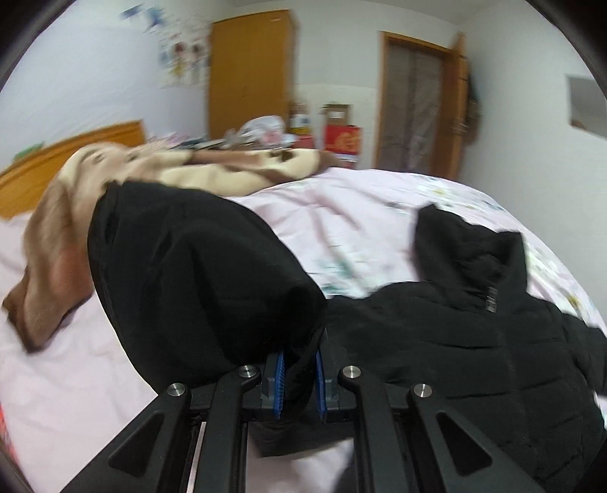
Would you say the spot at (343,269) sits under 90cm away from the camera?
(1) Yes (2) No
1
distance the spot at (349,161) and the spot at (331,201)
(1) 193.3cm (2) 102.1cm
1
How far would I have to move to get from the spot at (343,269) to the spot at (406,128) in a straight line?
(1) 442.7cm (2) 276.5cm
2
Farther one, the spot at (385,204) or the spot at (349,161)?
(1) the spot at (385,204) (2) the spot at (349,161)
2
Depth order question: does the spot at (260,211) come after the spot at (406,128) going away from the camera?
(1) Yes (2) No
2
